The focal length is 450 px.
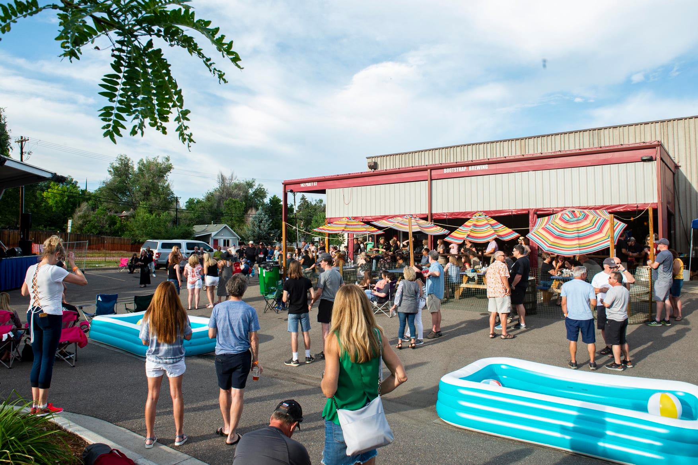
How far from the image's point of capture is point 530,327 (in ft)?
33.8

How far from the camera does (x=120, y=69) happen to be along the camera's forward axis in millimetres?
2318

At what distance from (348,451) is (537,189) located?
53.0ft

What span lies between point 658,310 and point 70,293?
18357 millimetres

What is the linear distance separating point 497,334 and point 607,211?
336 inches

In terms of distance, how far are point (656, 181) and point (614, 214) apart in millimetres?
2029

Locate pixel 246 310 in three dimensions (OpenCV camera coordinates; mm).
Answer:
(-1064, 815, 4668)

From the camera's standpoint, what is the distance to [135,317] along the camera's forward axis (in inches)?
380

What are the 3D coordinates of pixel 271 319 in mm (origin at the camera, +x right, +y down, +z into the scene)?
(-2047, 2293, 11820)

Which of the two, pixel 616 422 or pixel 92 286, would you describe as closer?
pixel 616 422

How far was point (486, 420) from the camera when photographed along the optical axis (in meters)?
4.98

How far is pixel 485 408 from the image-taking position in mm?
5000

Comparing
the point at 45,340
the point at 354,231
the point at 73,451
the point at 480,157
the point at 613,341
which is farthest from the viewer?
the point at 480,157

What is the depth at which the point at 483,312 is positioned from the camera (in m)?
11.9

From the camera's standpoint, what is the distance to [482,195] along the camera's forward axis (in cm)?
1830

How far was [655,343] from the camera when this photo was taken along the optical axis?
8641 millimetres

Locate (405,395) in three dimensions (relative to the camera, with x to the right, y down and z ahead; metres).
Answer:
(0.81, 2.34, 6.48)

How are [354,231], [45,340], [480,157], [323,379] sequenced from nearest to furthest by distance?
[323,379] < [45,340] < [354,231] < [480,157]

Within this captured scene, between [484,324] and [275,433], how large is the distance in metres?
8.78

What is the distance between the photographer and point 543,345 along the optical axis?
8.75 m

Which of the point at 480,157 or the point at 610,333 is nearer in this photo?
the point at 610,333

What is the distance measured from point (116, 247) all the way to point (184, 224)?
13707 mm

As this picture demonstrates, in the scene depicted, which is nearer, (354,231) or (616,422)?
(616,422)
